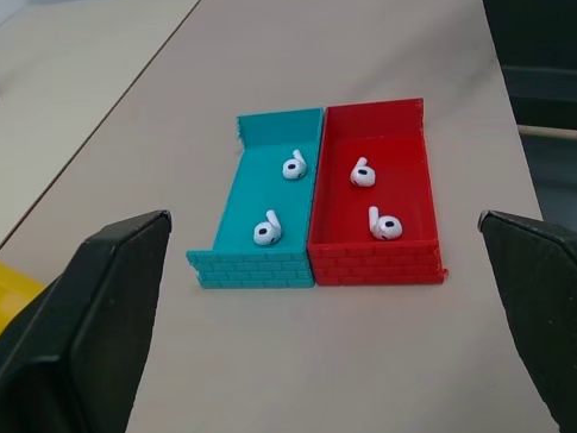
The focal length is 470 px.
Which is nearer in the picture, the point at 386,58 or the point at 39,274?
the point at 39,274

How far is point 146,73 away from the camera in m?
0.532

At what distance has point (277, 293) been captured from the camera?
27.7cm

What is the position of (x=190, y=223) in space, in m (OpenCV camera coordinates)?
(-0.070, 0.005, 0.332)

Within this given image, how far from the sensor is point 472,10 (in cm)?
49.5

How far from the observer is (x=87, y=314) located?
63mm

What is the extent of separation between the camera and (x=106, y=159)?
0.412m

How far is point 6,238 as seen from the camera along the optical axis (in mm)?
361

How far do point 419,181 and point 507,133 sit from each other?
83 mm

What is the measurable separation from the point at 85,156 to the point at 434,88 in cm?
31.8

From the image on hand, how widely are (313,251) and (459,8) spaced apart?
1.265ft

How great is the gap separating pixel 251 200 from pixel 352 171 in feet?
0.244

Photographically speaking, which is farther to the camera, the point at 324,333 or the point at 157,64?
the point at 157,64

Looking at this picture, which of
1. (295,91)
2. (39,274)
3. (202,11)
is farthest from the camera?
(202,11)

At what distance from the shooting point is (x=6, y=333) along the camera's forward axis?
0.062 m

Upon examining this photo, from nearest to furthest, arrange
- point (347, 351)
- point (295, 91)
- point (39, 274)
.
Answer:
point (347, 351) < point (39, 274) < point (295, 91)

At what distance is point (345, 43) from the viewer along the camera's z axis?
0.493 m

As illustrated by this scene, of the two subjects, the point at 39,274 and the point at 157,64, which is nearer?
the point at 39,274

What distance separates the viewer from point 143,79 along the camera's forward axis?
52.1cm

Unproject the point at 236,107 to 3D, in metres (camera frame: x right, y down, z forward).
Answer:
(-0.050, -0.102, 0.437)

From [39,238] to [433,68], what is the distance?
0.364m

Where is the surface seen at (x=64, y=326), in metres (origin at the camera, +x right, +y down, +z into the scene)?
(-0.029, 0.014, 0.061)

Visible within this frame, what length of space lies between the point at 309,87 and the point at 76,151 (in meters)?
0.228
